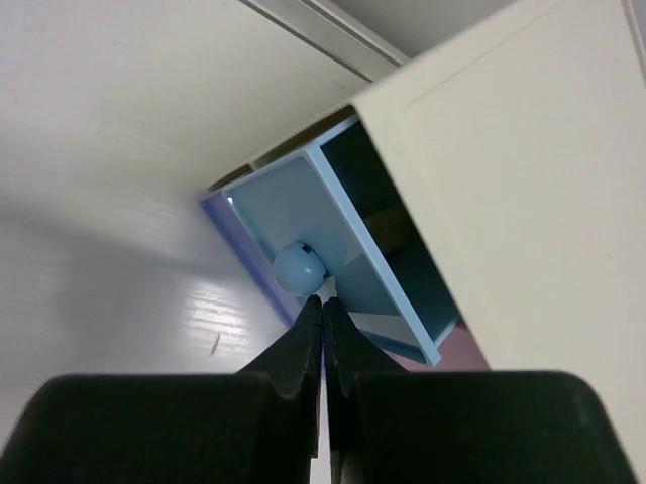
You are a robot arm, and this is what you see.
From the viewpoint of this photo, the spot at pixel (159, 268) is 225 mm away.
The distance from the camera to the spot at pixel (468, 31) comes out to 121 mm.
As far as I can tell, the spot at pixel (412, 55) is 355 mm from the camera.
